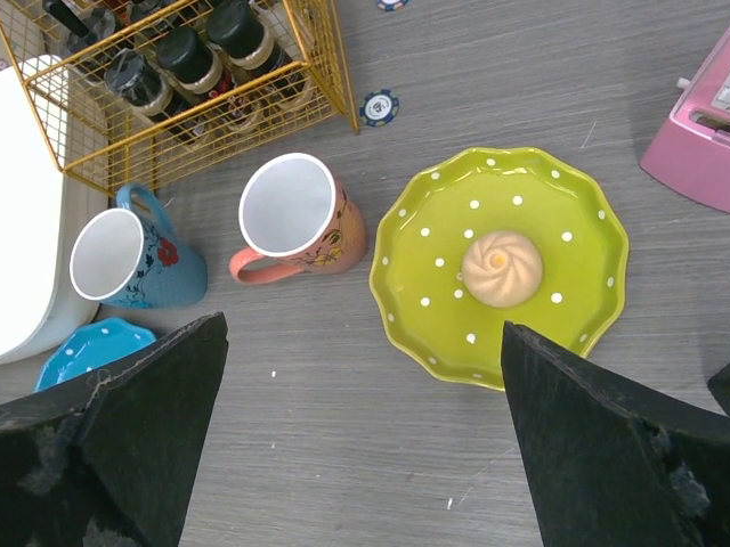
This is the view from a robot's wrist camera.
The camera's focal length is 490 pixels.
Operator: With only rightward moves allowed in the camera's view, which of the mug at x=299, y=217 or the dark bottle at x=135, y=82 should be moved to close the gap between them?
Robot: the dark bottle
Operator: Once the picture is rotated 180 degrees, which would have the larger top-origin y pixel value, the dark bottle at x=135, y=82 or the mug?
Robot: the dark bottle
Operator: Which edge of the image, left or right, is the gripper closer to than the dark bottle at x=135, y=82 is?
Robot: right
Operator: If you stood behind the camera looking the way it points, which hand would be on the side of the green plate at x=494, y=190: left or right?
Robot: right
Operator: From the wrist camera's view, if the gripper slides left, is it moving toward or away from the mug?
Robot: toward
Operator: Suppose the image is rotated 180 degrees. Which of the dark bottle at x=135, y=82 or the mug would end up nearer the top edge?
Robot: the mug
